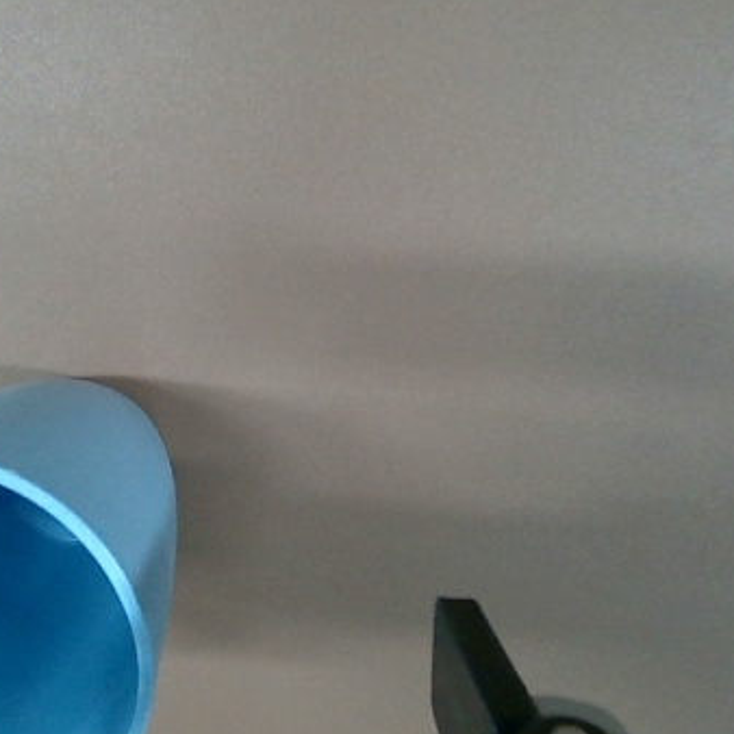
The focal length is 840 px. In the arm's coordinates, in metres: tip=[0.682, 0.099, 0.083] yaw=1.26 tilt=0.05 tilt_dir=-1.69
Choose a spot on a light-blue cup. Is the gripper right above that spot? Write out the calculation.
Light-blue cup: at (59, 641)
Spot straight below the gripper: (226, 478)
Gap right in the picture ≈ -0.039 m
Gap up in the picture ≈ -0.028 m
Picture right, in the arm's axes = (cos(yaw), sin(yaw)) = (cos(1.26), sin(1.26)) = (0.306, 0.952)
Picture up, in the arm's axes = (-sin(yaw), cos(yaw)) = (-0.952, 0.306)
Move = gap right × picture right + gap up × picture up = -0.039 × (0.306, 0.952) + (-0.028) × (-0.952, 0.306) = (0.015, -0.046) m
Goal = tip + move = (0.682, 0.099) + (0.015, -0.046) = (0.697, 0.053) m
Length of the move = √(0.015² + (-0.046)²) = 0.048 m
Lined up (within 0.02 m)? 0.048 ≥ 0.02, so no
